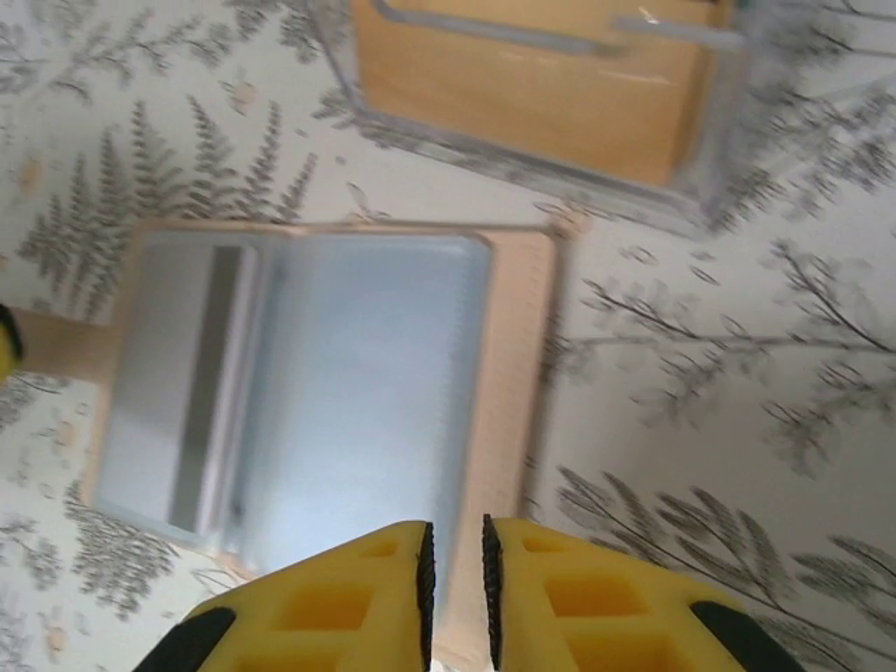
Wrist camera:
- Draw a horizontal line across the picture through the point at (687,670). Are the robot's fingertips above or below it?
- above
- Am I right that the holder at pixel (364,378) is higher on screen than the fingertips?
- yes
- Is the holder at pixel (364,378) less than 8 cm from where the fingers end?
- yes
